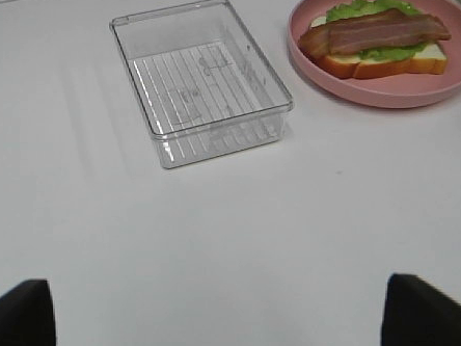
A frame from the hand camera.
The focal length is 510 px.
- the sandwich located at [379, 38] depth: 54.5 centimetres
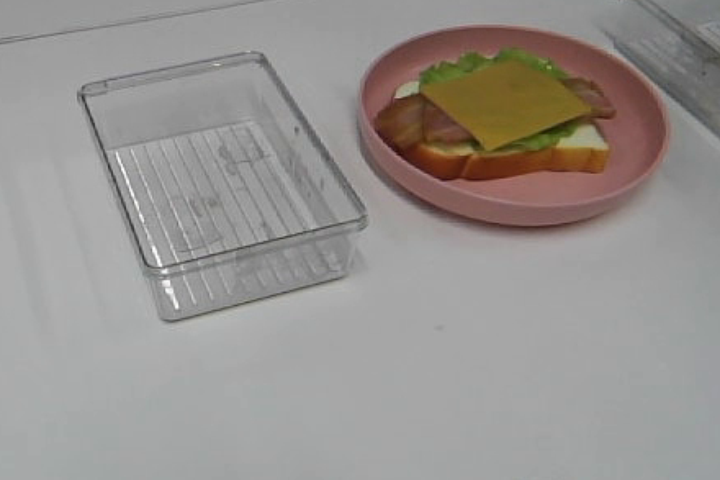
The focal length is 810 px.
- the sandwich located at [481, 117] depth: 54.7 centimetres
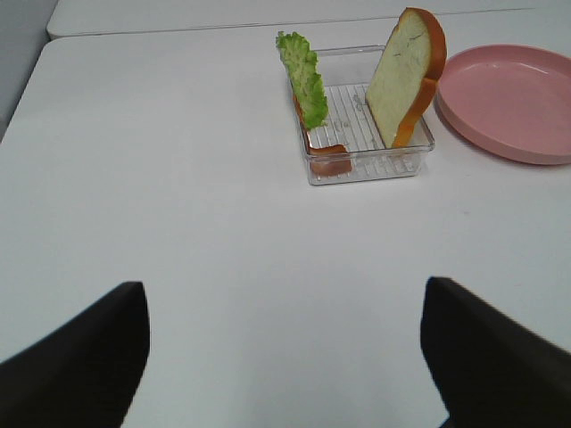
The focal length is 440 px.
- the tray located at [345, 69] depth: 57.5 centimetres
